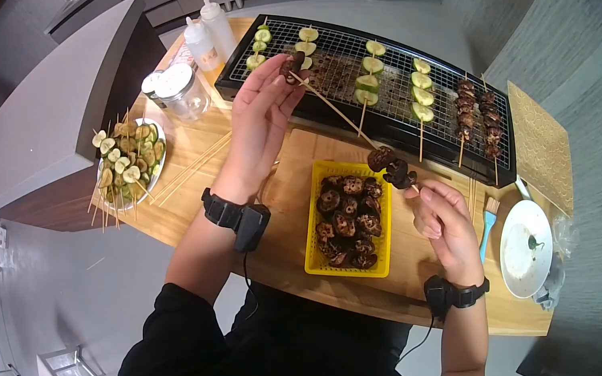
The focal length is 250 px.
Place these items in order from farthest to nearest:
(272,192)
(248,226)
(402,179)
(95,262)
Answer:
(95,262) > (272,192) > (248,226) > (402,179)

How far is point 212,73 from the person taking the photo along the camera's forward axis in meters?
0.46

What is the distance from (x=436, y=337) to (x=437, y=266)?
0.14 meters

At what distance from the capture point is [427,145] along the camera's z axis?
1.356 feet

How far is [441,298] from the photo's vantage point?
0.30m

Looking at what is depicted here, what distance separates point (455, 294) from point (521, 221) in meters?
0.27

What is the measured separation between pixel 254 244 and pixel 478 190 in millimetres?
439

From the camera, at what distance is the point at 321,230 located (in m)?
0.36

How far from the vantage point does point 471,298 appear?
279 millimetres

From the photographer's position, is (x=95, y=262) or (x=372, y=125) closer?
(x=372, y=125)

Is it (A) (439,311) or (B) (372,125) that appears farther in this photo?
(B) (372,125)

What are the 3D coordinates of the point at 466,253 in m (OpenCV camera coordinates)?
(0.222, 0.084, 0.267)

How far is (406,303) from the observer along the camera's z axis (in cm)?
35.9

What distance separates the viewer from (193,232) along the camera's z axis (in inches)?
12.96

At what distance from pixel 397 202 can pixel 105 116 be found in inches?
26.36

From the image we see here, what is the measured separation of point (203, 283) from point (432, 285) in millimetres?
347

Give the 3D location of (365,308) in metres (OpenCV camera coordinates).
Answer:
(0.109, 0.198, 0.364)

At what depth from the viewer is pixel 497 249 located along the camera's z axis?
0.38m

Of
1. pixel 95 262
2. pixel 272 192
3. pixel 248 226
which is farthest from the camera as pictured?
pixel 95 262

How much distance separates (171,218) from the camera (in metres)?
0.42

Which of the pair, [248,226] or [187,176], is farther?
[187,176]

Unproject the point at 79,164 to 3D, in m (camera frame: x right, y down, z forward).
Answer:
(-0.461, -0.059, 0.359)

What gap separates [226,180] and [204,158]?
16.3 cm
